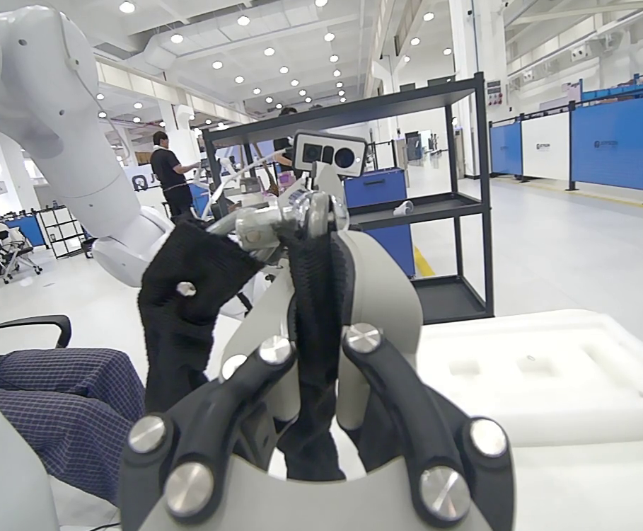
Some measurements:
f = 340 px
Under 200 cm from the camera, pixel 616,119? no
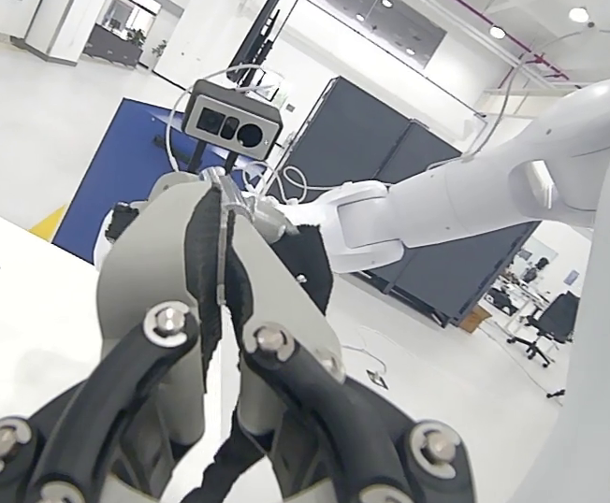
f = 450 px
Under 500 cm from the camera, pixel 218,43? no
